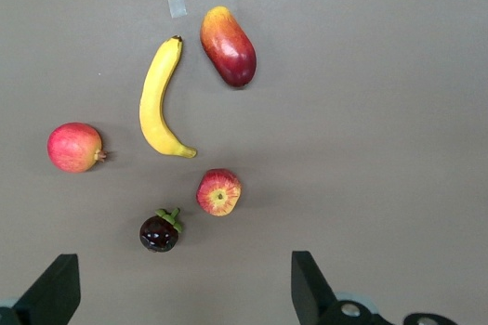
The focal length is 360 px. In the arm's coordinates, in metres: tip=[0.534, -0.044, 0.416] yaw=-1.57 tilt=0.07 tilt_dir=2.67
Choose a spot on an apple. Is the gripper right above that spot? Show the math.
Apple: at (219, 192)
Where the gripper would land: (212, 123)
Error right in the picture ≈ 0.012 m
Error up in the picture ≈ -0.094 m
Picture right, in the arm's axes = (cos(yaw), sin(yaw)) = (cos(-1.57), sin(-1.57)) = (0.001, -1.000)
Picture up, in the arm's axes = (-sin(yaw), cos(yaw)) = (1.000, 0.001)
Move = error right × picture right + error up × picture up = 0.012 × (0.001, -1.000) + (-0.094) × (1.000, 0.001) = (-0.094, -0.012) m
New position = tip + move = (0.534, -0.044) + (-0.094, -0.012) = (0.440, -0.056) m
Length of the move = √((-0.094)² + (-0.012)²) = 0.095 m
Lined up (within 0.02 m)? 0.095 ≥ 0.02, so no
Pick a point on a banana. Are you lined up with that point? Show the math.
Banana: at (156, 97)
Where the gripper would land: (212, 123)
Error right in the picture ≈ -0.083 m
Error up in the picture ≈ 0.046 m
Picture right, in the arm's axes = (cos(yaw), sin(yaw)) = (cos(-1.57), sin(-1.57)) = (0.001, -1.000)
Picture up, in the arm's axes = (-sin(yaw), cos(yaw)) = (1.000, 0.001)
Move = error right × picture right + error up × picture up = -0.083 × (0.001, -1.000) + 0.046 × (1.000, 0.001) = (0.046, 0.083) m
New position = tip + move = (0.534, -0.044) + (0.046, 0.083) = (0.580, 0.039) m
Length of the move = √(0.046² + 0.083²) = 0.095 m
Lined up (within 0.02 m)? 0.095 ≥ 0.02, so no
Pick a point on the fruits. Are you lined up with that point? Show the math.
Fruits: at (158, 235)
Where the gripper would land: (212, 123)
Error right in the picture ≈ -0.084 m
Error up in the picture ≈ -0.166 m
Picture right, in the arm's axes = (cos(yaw), sin(yaw)) = (cos(-1.57), sin(-1.57)) = (0.001, -1.000)
Picture up, in the arm's axes = (-sin(yaw), cos(yaw)) = (1.000, 0.001)
Move = error right × picture right + error up × picture up = -0.084 × (0.001, -1.000) + (-0.166) × (1.000, 0.001) = (-0.166, 0.084) m
New position = tip + move = (0.534, -0.044) + (-0.166, 0.084) = (0.368, 0.040) m
Length of the move = √((-0.166)² + 0.084²) = 0.186 m
Lined up (within 0.02 m)? 0.186 ≥ 0.02, so no
